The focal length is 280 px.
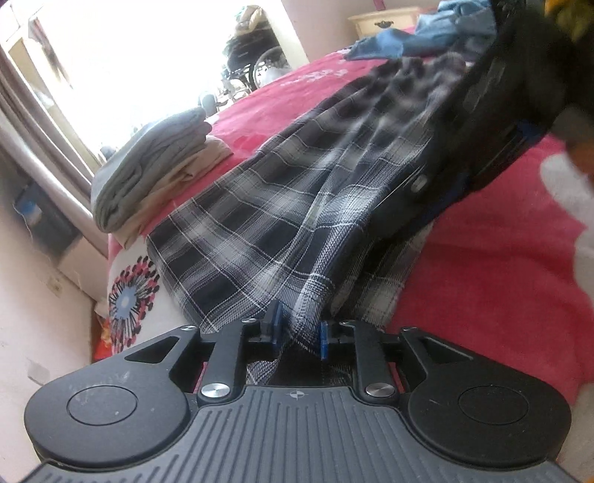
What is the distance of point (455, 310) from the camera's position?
0.141 meters

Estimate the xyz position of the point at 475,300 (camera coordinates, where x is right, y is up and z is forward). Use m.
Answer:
(0.104, -0.031, 0.139)

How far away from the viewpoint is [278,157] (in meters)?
0.293

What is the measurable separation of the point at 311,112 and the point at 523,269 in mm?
297

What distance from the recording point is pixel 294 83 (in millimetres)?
567

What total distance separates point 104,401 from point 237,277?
0.508 feet

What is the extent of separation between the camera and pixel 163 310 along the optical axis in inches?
9.18

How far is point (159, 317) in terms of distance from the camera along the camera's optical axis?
23.0cm

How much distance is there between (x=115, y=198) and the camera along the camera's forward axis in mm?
342

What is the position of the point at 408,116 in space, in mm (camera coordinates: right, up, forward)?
(117, 137, 256)

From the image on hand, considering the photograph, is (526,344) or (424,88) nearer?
(526,344)

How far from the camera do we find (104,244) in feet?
3.734

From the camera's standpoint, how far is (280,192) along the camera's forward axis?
0.851 ft

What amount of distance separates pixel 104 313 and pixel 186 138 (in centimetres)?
114.4

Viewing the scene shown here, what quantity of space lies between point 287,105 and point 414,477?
1.768ft

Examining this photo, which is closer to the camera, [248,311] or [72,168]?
[248,311]

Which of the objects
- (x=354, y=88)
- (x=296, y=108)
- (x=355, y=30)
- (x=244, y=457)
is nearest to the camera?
(x=244, y=457)

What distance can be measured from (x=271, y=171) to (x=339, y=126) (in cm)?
9.8

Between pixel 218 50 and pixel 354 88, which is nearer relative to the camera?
pixel 354 88

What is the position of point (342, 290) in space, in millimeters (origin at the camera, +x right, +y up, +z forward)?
(27, -24, 159)

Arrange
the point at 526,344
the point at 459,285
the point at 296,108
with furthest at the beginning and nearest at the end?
1. the point at 296,108
2. the point at 459,285
3. the point at 526,344

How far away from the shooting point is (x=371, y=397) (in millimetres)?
61

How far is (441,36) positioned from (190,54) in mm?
2384
